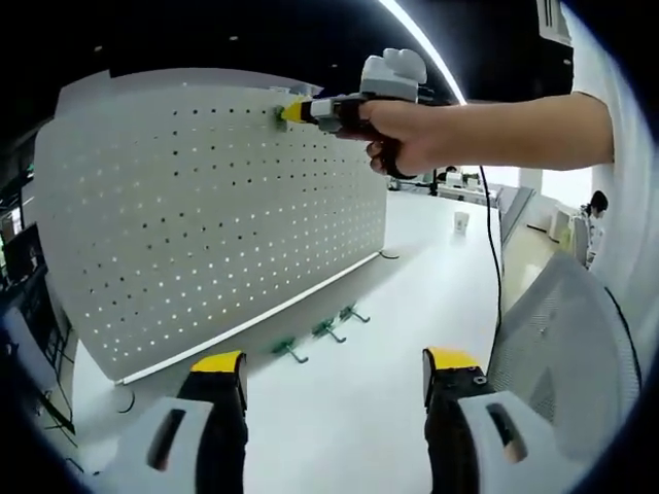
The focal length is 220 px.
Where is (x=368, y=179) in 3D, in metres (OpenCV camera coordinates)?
(0.083, -0.172, 0.494)

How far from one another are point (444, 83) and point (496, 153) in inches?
180.65

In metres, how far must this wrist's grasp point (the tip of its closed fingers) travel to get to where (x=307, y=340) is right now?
0.212

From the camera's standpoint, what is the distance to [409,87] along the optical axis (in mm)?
179

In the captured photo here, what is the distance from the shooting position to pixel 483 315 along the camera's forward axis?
1.104 feet

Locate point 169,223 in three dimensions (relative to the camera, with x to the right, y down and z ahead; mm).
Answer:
(-198, -34, 208)

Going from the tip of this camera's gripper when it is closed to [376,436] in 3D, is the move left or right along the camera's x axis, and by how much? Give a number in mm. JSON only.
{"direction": "right", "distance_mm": 49}

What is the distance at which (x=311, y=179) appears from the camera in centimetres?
36.4

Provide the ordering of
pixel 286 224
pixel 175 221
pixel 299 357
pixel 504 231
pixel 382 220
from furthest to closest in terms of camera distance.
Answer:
pixel 504 231 → pixel 382 220 → pixel 286 224 → pixel 299 357 → pixel 175 221

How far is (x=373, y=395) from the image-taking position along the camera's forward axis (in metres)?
0.220

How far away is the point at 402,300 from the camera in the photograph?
40.9cm

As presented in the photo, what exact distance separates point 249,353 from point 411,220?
0.912 metres

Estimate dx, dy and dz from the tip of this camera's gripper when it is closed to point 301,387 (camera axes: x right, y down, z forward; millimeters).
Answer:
(-38, 120, 109)

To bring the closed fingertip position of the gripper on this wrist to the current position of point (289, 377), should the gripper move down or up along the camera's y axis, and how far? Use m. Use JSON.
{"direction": "down", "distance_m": 0.114}

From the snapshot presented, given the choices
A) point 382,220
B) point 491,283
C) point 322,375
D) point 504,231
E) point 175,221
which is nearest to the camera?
point 175,221

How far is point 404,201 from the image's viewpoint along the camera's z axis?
1498mm

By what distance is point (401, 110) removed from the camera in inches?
6.88

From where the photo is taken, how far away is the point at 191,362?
0.245m

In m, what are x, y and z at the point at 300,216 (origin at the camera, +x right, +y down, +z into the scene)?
(-0.057, -0.061, 0.368)

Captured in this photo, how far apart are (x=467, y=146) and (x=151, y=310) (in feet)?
1.341

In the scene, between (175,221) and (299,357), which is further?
(299,357)

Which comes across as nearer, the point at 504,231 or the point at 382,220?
the point at 382,220

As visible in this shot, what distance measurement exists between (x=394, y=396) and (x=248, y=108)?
1.390 ft

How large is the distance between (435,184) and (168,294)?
2.435m

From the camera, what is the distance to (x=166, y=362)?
22.5 centimetres

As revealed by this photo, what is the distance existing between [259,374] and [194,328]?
4.69 inches

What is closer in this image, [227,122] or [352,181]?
[227,122]
